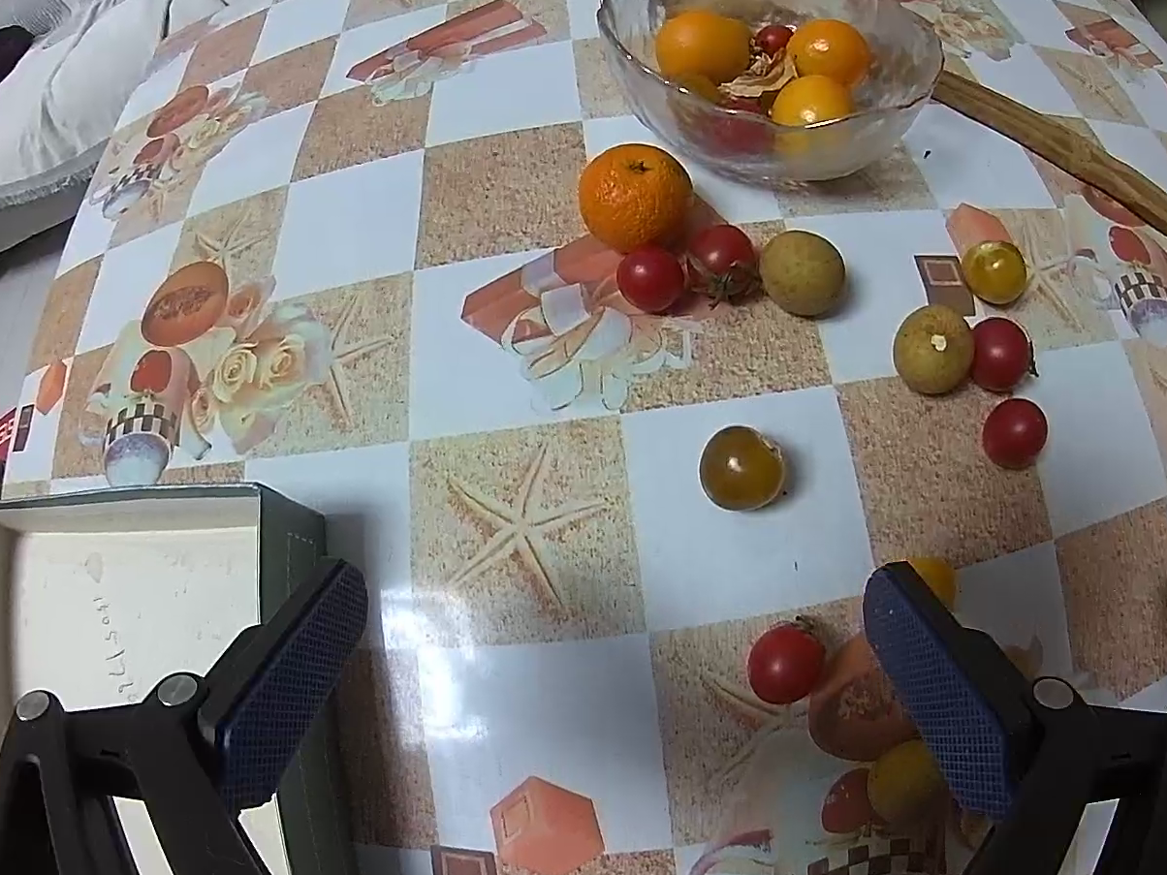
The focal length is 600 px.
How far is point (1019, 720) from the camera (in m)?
0.056
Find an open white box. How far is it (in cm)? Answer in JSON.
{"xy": [120, 600], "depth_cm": 15.8}
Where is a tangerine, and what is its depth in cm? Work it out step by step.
Pixel: (634, 194)
Opposite edges: (578, 199), (694, 199)
Apparent size = 694 - 578 = 116 px
Real size: about 3.7 cm
Depth = focal length * real size / apparent size = 600 * 3.7 / 116 = 19.1 cm
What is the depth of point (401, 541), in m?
0.167
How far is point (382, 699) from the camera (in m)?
0.149
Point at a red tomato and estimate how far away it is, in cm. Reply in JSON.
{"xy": [788, 662], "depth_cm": 13.1}
